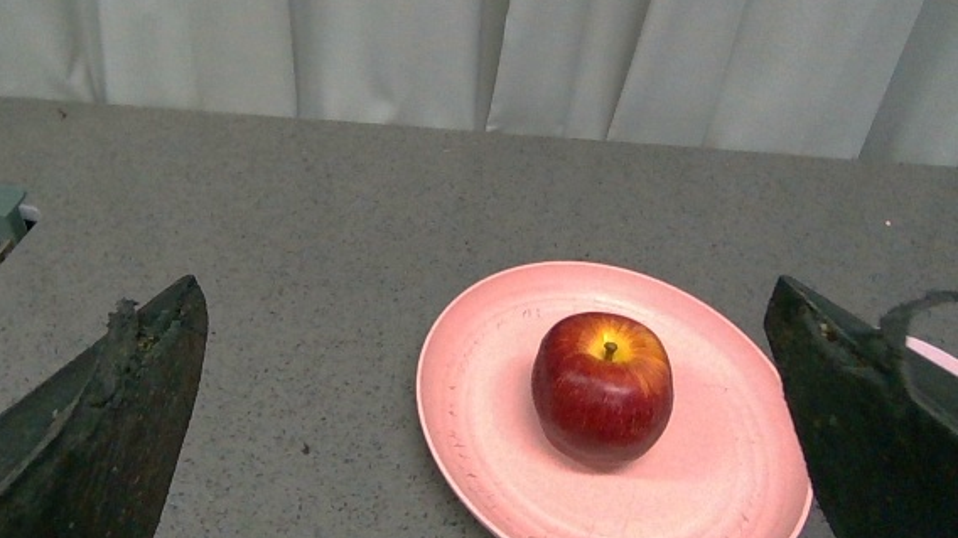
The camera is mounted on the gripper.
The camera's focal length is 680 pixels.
Input: Would a small leftward shift of the gripper, as seen by the wrist camera, take it toward or away from the apple?
Output: away from
Input: Suppose a check flags an error unless the apple sits right of the gripper from the camera's view. Would the check pass?
Output: yes
